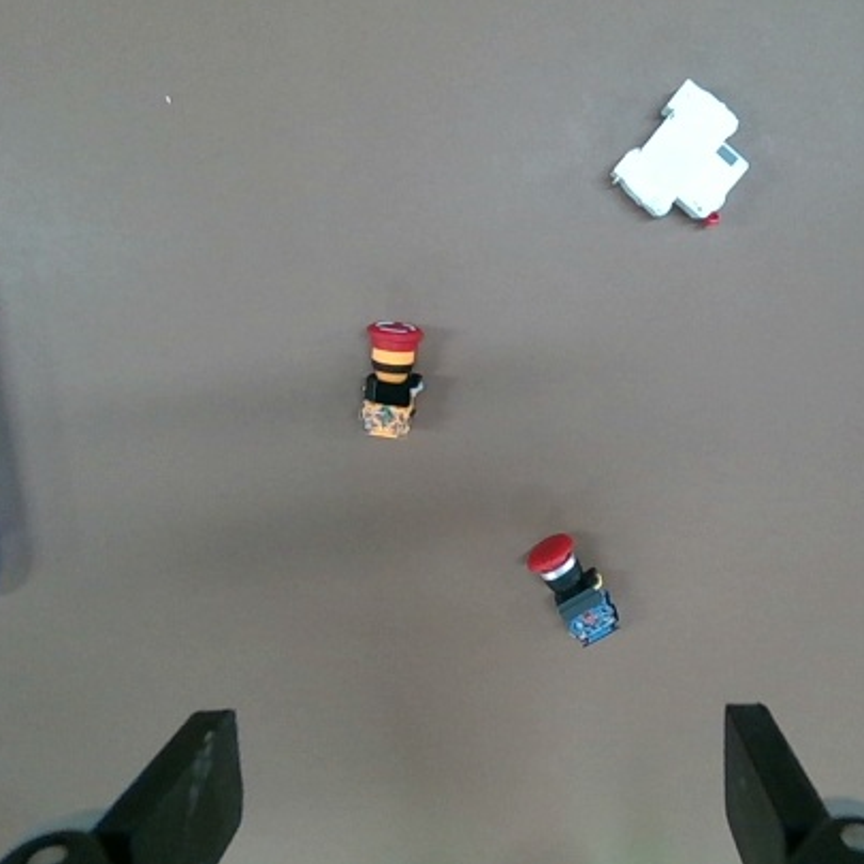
Q: Report the depth value at the white block at (679, 150). Give it in millimeters.
A: about 526 millimetres
Q: Quick one: is the white block at (679, 150) under 43 millimetres wide?
A: no
